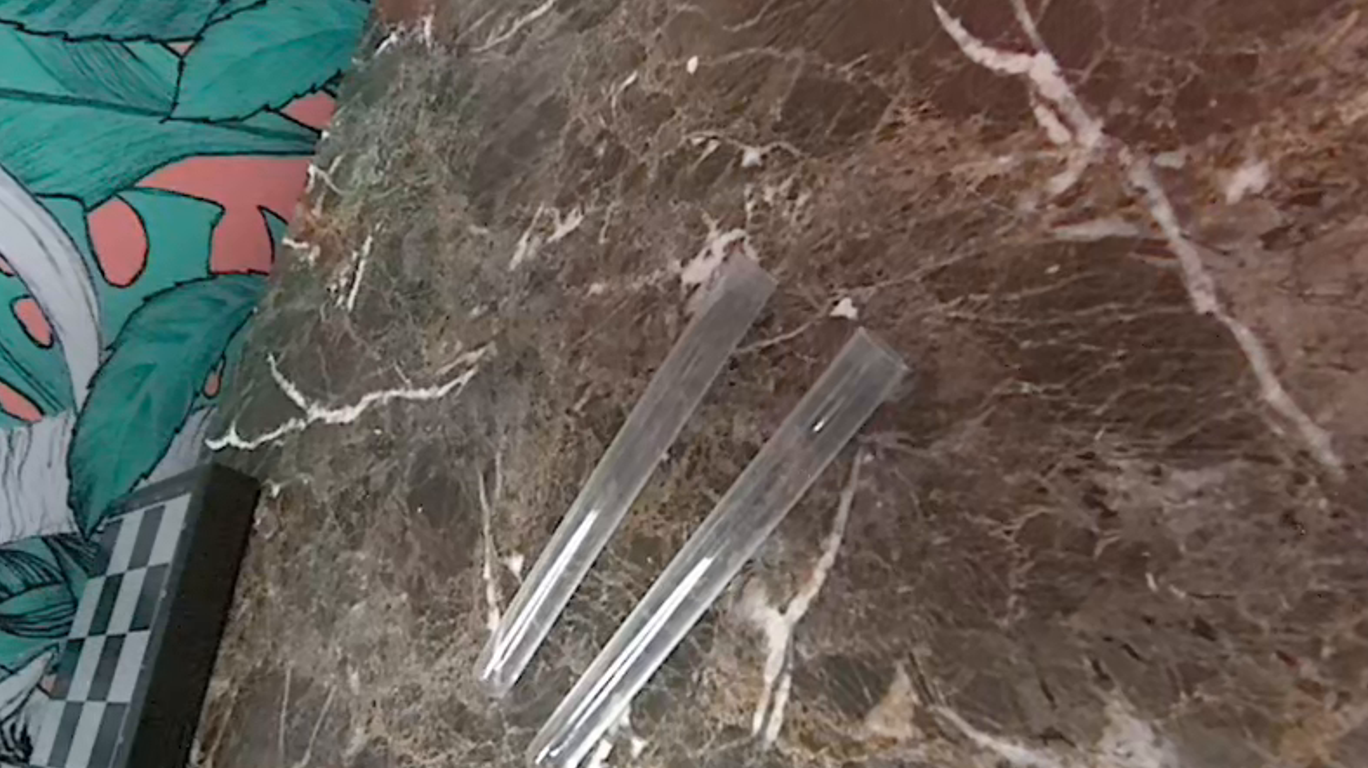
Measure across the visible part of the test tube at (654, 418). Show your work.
True size ≈ 14.6 cm
Edge pixels: (481, 683), (755, 265)
Size in the image = √((755 − 481)² + (683 − 265)²) = 500 px
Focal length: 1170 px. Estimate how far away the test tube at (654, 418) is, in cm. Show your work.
Depth = focal length × true size ÷ size in the image = 1170 × 14.6 ÷ 500 = 34.2 cm
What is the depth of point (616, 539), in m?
0.351
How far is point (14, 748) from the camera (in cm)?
66.6
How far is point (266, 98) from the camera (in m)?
0.714
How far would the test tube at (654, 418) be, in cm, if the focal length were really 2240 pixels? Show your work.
Depth = focal length × true size ÷ size in the image = 2240 × 14.6 ÷ 500 = 65.4 cm
